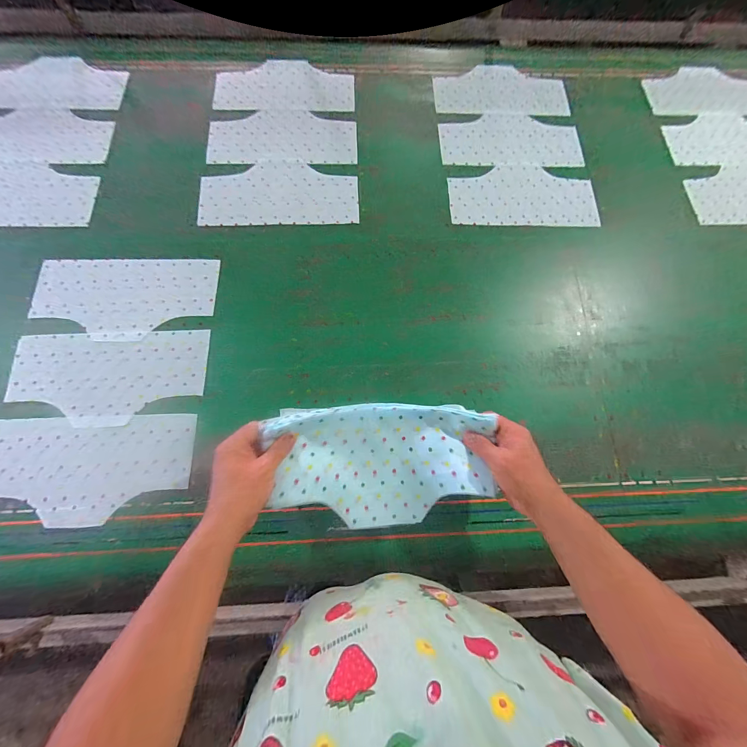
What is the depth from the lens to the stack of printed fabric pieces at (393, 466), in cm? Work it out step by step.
Edge pixels: (259, 438), (496, 433)
Physical size across the line of sight: about 32.9 cm
Size in pixels = sqrt((496 - 259)^2 + (438 - 433)^2) = 237 px
Focal length: about 320 px
Distance = focal length * physical size / size in pixels = 320 * 32.9 / 237 = 44.4 cm
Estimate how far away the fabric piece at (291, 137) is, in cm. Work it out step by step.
Edge pixels: (208, 137), (356, 138)
Physical size across the line of sight: about 33.1 cm
Size in pixels = sqrt((356 - 208)^2 + (138 - 137)^2) = 148 px
Distance = focal length * physical size / size in pixels = 320 * 33.1 / 148 = 71.6 cm
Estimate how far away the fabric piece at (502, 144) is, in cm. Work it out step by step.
Edge pixels: (439, 140), (579, 142)
Physical size across the line of sight: about 32.4 cm
Size in pixels = sqrt((579 - 439)^2 + (142 - 140)^2) = 140 px
Distance = focal length * physical size / size in pixels = 320 * 32.4 / 140 = 74.1 cm
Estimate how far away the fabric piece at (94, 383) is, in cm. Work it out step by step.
Edge pixels: (7, 382), (205, 376)
Physical size across the line of sight: about 34.0 cm
Size in pixels = sqrt((205 - 7)^2 + (382 - 376)^2) = 198 px
Distance = focal length * physical size / size in pixels = 320 * 34.0 / 198 = 54.9 cm
